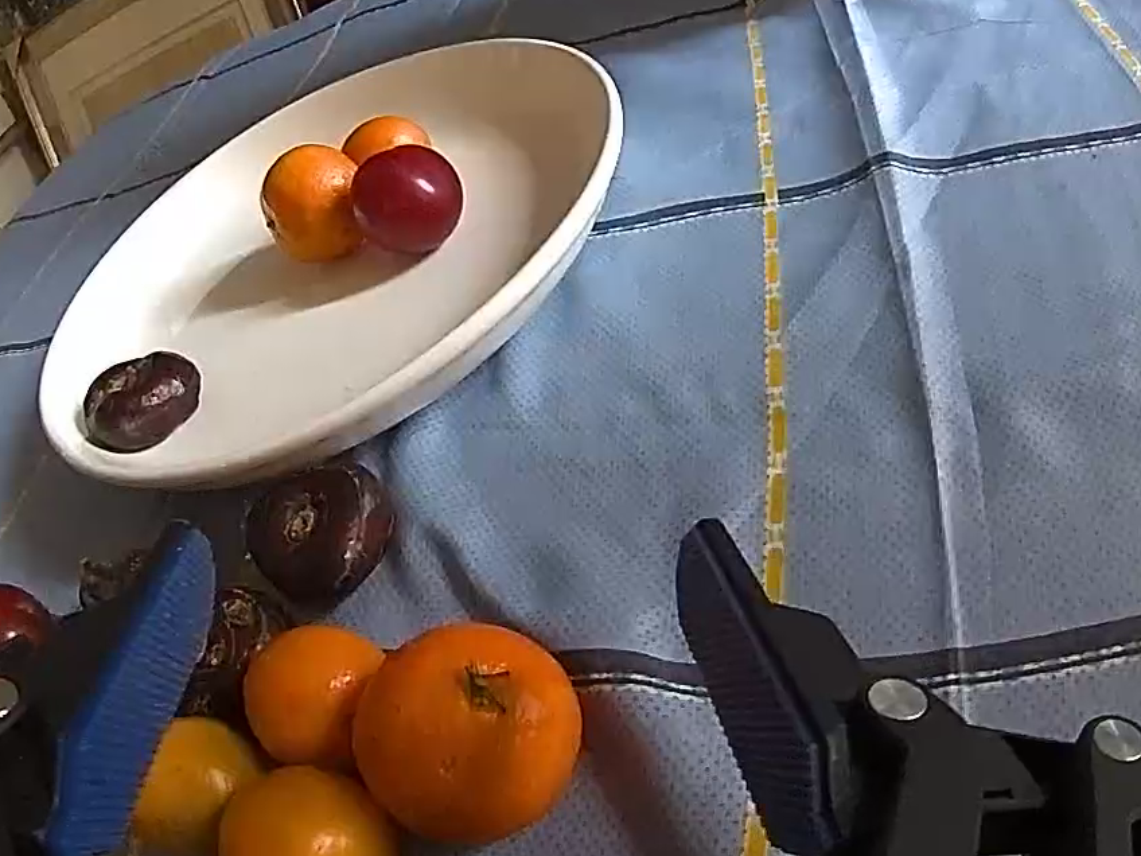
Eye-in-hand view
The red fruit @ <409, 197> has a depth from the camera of 29 centimetres.
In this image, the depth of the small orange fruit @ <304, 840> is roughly 13 centimetres.
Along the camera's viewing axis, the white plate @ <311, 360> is 29 centimetres out.
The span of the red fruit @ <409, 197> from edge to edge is 4 centimetres.
